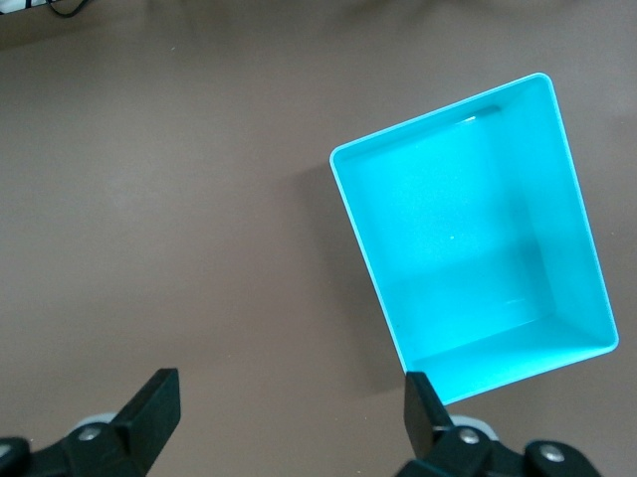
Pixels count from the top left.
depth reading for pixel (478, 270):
52.2 cm
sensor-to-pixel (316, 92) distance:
49.4 cm
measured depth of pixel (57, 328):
54.6 cm
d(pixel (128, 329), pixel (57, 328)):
10.5 cm
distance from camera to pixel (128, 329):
54.4 cm
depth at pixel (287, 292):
53.2 cm
